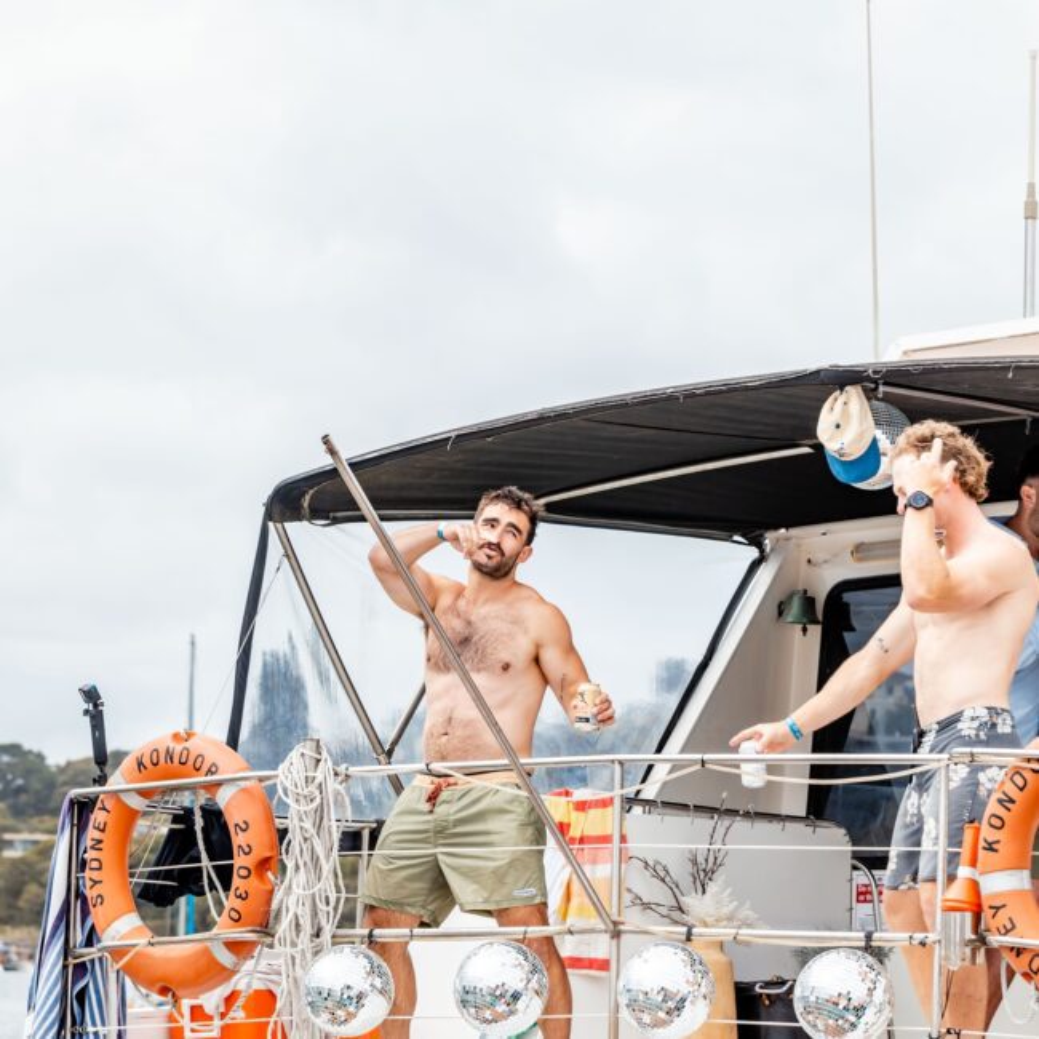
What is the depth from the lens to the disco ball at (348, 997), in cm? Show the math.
Edges: (348, 944), (348, 1038)
Physical size parallel to the image plane ≈ 25.0 cm
Size in the image = 1038 - 944 = 94 px
Focal length ≈ 3650 px
Distance from the camera = focal length · physical size / size in the image = 3650 · 25.0 / 94 = 970.7 cm
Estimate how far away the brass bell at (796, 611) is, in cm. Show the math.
Edges: (804, 588), (805, 634)
Physical size parallel to the image plane ≈ 18.9 cm
Size in the image = √((805 - 804)² + (634 - 588)²) = 46 px
Distance from the camera = focal length · physical size / size in the image = 3650 · 18.9 / 46 = 1499.7 cm
